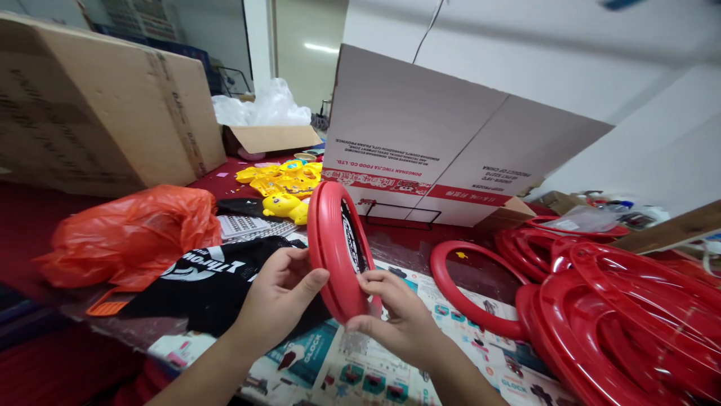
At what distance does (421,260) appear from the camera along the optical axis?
49.5 cm

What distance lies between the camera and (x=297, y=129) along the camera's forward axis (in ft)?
2.925

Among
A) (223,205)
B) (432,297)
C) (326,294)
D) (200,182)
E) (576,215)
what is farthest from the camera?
(576,215)

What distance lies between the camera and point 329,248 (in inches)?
7.34

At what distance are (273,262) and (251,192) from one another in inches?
20.60

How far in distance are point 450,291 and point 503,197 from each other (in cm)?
40.5

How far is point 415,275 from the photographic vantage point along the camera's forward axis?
1.463 ft

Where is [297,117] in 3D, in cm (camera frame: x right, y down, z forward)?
(-34.3, -57.4, 91.8)

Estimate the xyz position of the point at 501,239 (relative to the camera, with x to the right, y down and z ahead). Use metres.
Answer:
(0.449, 0.159, 0.597)

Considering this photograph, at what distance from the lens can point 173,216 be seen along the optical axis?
0.348 meters

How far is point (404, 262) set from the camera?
0.476m

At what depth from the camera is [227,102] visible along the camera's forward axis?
763 mm

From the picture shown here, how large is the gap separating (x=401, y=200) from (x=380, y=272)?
37.3 centimetres

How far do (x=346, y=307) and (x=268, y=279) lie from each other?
8.4 centimetres

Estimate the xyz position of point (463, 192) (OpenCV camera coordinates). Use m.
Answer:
(0.293, -0.044, 0.538)

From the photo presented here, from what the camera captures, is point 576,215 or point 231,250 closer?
point 231,250

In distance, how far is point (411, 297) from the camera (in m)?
0.184

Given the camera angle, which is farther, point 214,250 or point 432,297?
point 432,297

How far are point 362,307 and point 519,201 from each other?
83.2 centimetres

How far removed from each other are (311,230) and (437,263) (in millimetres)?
414

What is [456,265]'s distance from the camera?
1.694ft

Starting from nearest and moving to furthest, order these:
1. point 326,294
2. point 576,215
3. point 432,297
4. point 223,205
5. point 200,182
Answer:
1. point 326,294
2. point 432,297
3. point 223,205
4. point 200,182
5. point 576,215

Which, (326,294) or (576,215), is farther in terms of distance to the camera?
(576,215)
